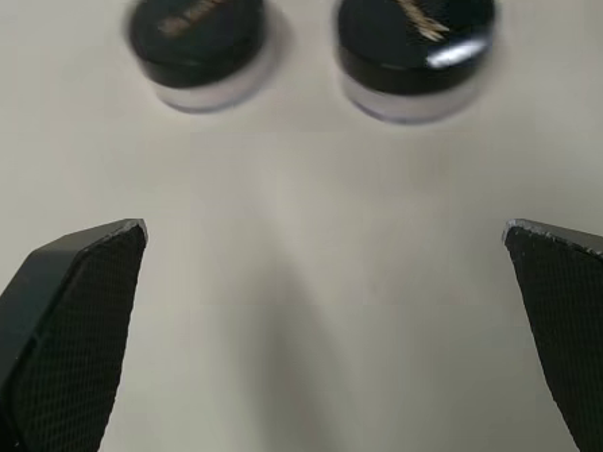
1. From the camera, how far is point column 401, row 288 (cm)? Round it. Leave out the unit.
15
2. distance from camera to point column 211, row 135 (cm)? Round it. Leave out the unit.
19
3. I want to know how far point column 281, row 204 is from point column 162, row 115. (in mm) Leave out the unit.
63
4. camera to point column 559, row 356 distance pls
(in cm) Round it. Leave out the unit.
9
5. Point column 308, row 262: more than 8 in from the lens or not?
no
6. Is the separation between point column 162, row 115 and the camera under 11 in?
yes
